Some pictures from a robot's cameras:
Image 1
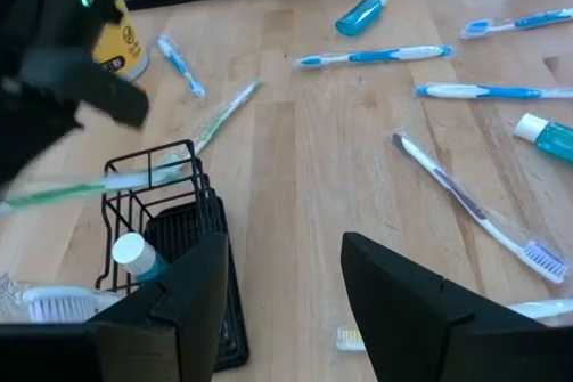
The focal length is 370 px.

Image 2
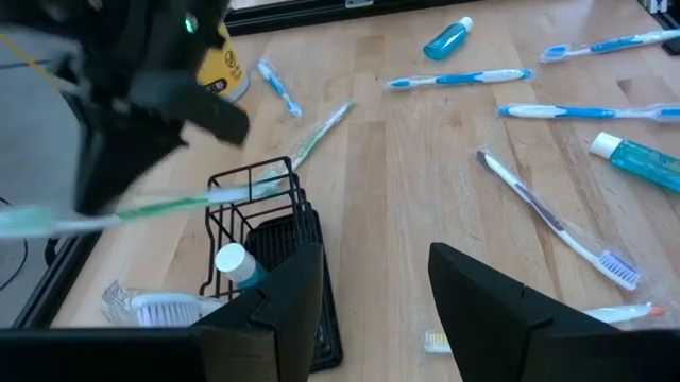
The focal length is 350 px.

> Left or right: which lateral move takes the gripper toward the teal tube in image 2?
right
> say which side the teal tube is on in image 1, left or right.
right
